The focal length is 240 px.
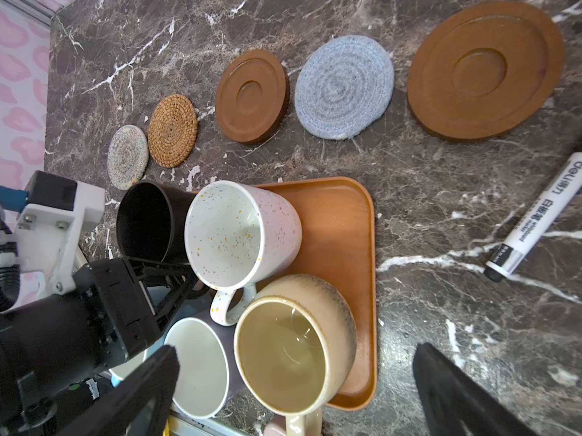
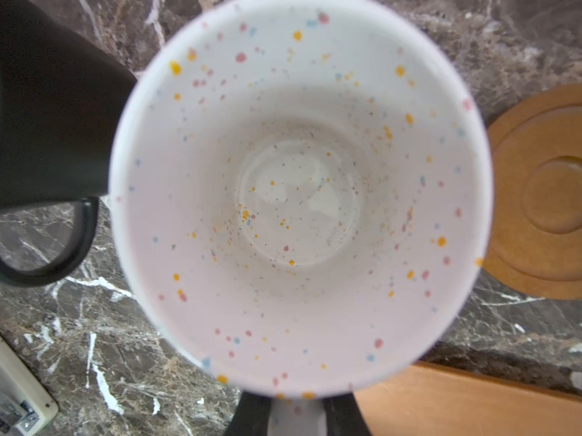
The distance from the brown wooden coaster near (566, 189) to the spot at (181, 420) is 31.7 cm.
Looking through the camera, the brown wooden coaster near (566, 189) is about 13.5 cm away.
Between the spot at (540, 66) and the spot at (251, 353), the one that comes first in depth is the spot at (251, 353).
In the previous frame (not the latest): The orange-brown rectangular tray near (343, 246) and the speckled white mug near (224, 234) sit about 13.2 cm from each other.
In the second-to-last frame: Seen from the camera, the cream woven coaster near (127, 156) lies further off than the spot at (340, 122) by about 16.0 cm.
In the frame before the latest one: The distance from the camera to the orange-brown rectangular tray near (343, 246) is 26.1 cm.
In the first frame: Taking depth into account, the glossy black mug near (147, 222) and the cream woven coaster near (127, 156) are 20.2 cm apart.
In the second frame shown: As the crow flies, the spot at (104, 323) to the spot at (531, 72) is 35.1 cm.
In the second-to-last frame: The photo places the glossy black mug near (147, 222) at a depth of 29.3 cm.
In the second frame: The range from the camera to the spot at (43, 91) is 8.4 cm.
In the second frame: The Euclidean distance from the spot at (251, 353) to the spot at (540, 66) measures 20.1 cm.
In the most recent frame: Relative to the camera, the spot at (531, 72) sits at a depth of 13.7 cm.
